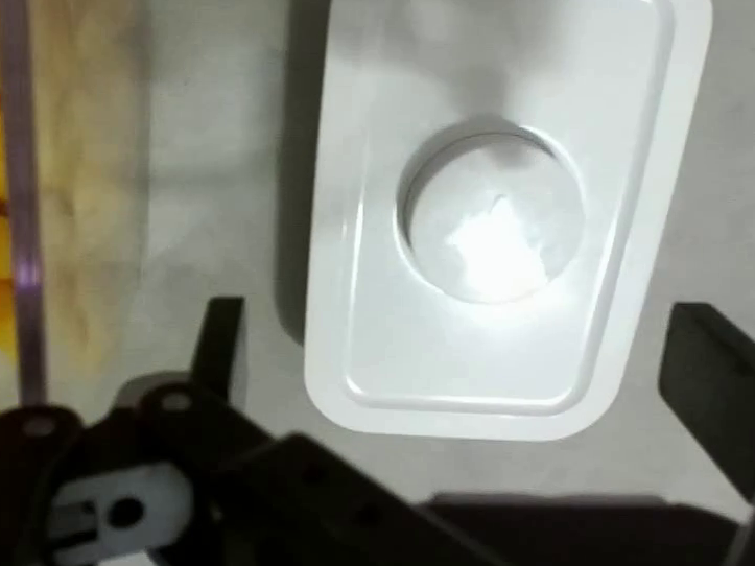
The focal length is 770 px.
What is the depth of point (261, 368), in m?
0.286
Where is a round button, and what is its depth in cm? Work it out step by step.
Position in the image: (492, 203)
Edges: (411, 250), (576, 184)
Apparent span = sqrt((576 - 411)**2 + (250 - 184)**2) = 178 px
Physical span ~ 5.4 cm
Depth = focal length * physical span / apparent span = 770 * 5.4 / 178 = 23.4 cm
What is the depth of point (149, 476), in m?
0.110
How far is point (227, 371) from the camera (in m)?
0.124
